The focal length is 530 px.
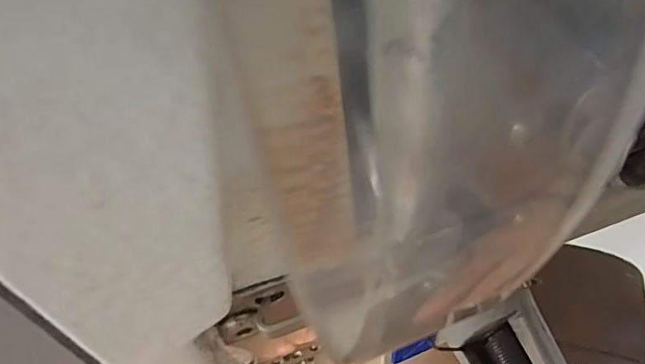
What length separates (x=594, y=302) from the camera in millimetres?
257

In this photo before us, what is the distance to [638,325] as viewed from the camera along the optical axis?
0.27m

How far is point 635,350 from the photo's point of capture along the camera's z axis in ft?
0.84

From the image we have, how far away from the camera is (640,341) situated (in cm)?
26.5

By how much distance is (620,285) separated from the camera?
0.912ft
